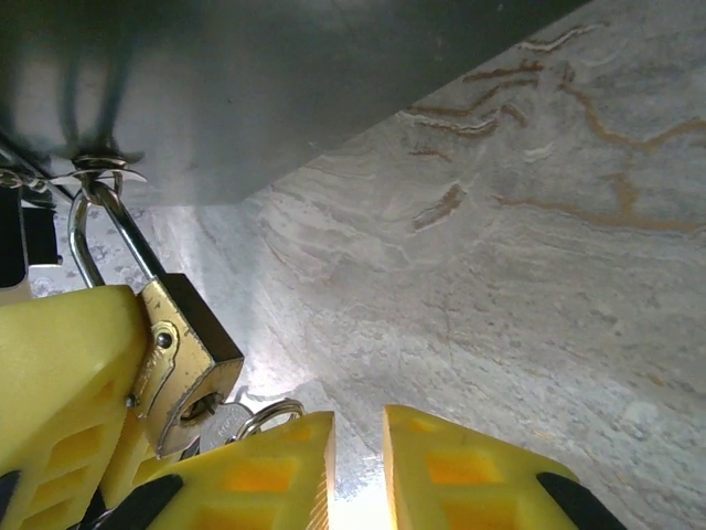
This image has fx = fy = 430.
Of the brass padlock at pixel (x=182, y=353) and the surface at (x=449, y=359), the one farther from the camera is the surface at (x=449, y=359).
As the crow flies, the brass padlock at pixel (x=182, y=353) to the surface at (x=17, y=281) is 4.2 inches.
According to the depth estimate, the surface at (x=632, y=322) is 3.4 inches from the camera.
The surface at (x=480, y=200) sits 4.4 inches from the camera.
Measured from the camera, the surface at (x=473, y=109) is 4.3 inches away.
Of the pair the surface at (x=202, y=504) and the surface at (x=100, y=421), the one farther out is the surface at (x=100, y=421).
